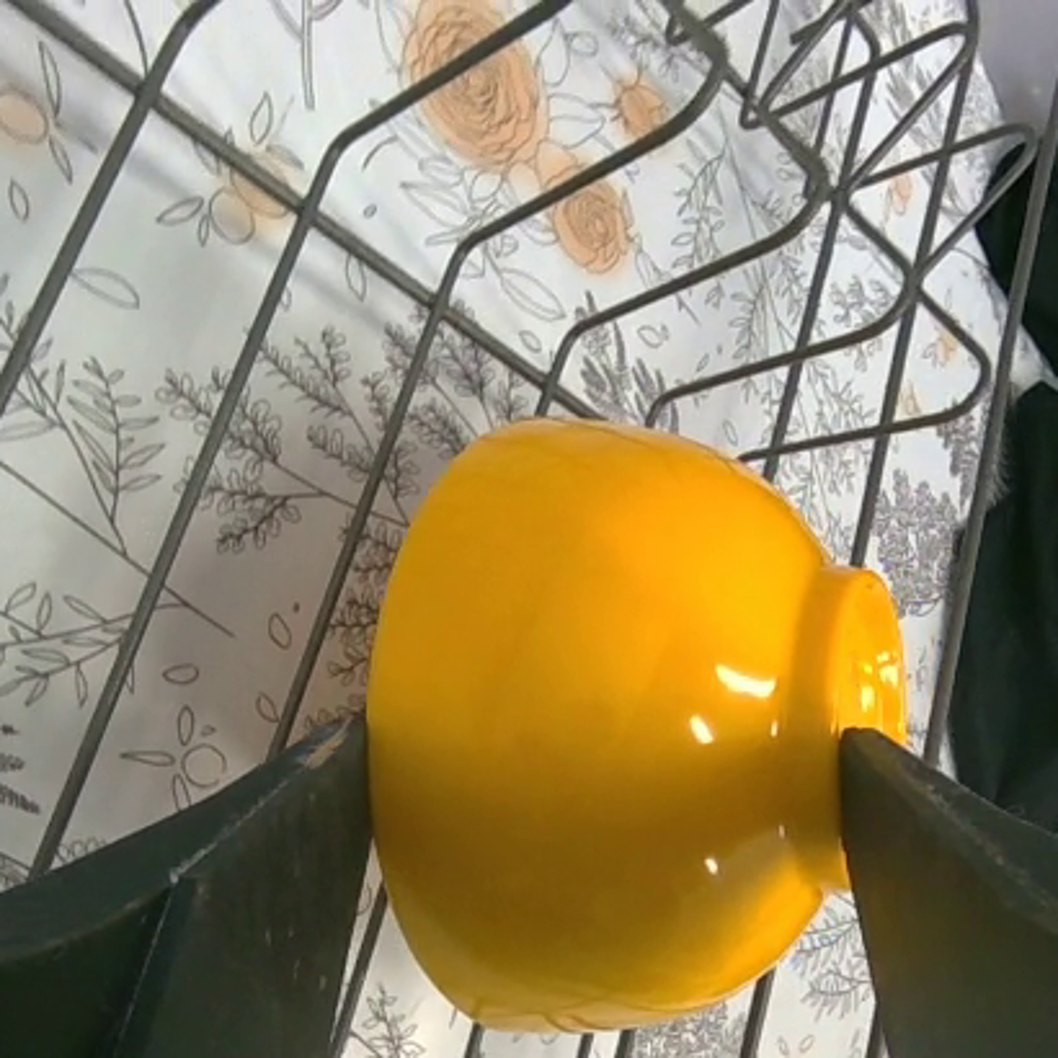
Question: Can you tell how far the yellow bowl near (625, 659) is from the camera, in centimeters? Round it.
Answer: The depth is 14 cm.

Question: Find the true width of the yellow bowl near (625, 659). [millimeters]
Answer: About 82 mm, judging by the image.

